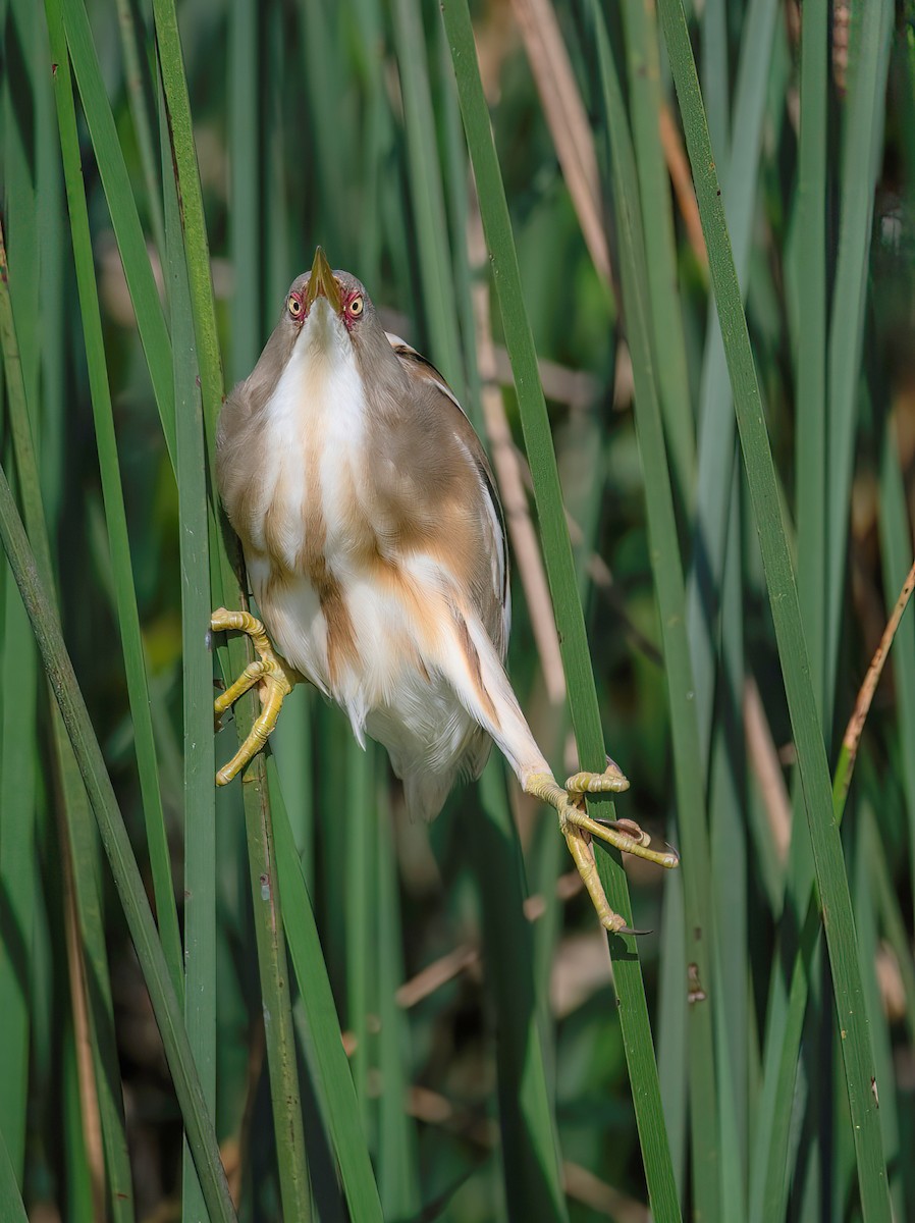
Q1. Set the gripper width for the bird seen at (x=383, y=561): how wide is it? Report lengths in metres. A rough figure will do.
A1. Probably around 0.10 meters.

